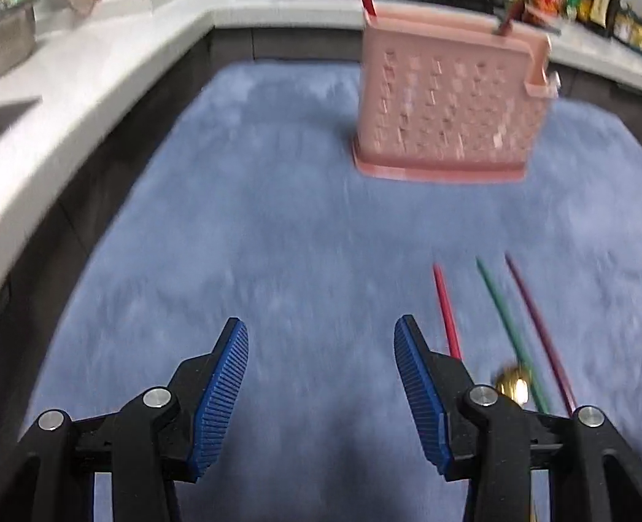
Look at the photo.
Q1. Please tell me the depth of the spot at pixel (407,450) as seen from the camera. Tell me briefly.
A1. In this image, the depth of the spot at pixel (407,450) is roughly 198 millimetres.

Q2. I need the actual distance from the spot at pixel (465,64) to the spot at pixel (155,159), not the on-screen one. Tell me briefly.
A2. Going straight from the spot at pixel (465,64) to the spot at pixel (155,159) covers 313 millimetres.

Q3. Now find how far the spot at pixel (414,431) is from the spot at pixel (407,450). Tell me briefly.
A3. From the spot at pixel (407,450) to the spot at pixel (414,431) it is 13 millimetres.

